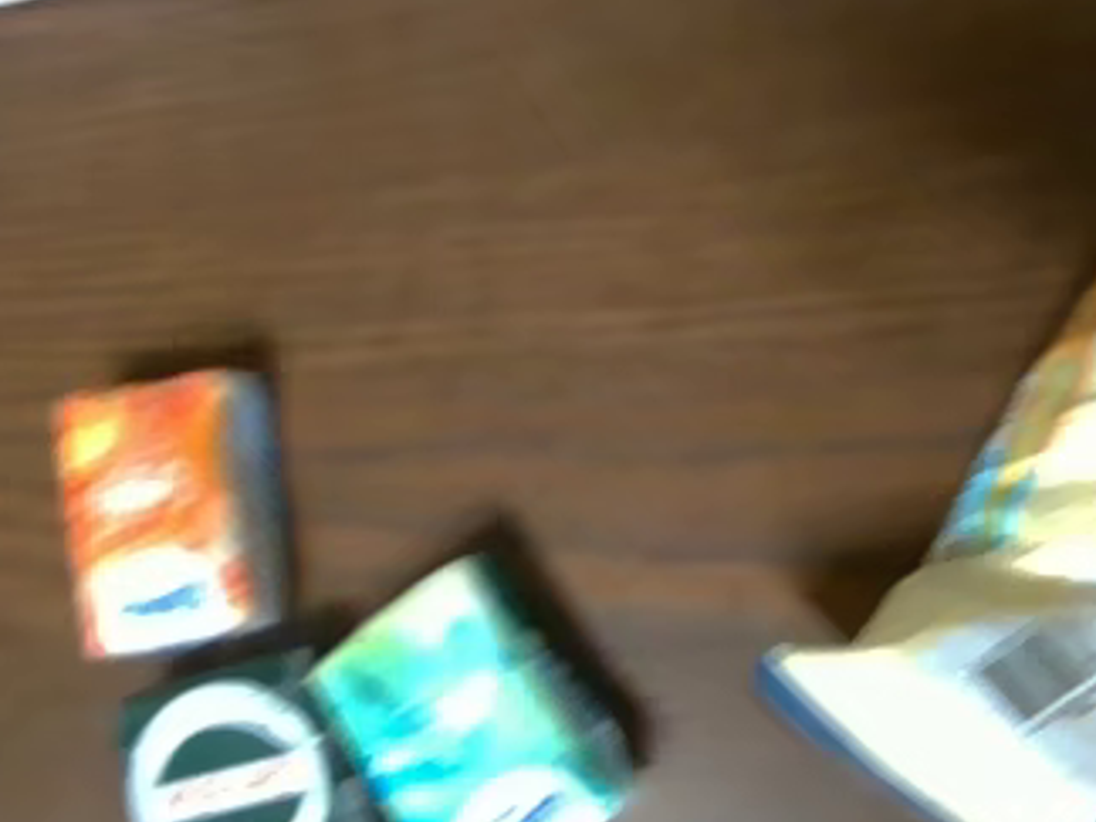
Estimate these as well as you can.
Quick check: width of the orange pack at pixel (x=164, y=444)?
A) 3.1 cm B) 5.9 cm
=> B
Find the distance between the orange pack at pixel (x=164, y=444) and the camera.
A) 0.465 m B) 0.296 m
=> B
